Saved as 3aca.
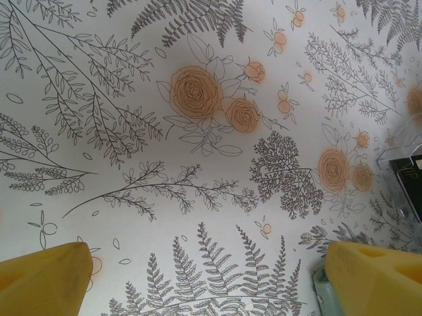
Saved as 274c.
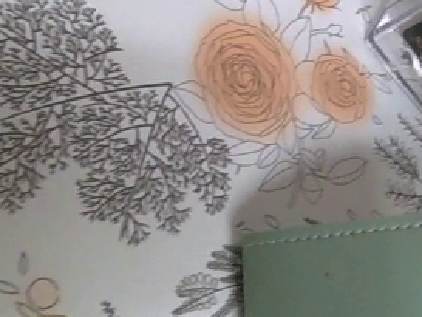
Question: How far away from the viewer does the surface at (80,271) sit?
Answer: 15.3 centimeters

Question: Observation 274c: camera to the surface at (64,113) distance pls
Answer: 15.9 centimeters

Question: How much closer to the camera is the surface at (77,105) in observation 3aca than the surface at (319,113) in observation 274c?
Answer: 5.7 centimeters

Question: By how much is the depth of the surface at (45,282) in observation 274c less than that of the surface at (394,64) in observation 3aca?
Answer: 14.9 centimeters

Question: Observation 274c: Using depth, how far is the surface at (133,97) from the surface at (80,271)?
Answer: 4.9 centimeters

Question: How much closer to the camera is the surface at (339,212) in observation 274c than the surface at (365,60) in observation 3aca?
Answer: 7.2 centimeters

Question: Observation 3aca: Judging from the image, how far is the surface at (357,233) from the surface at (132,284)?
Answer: 20.8 centimeters

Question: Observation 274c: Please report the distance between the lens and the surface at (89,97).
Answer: 16.3 centimeters

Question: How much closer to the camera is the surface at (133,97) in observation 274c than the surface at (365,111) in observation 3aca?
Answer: 9.6 centimeters

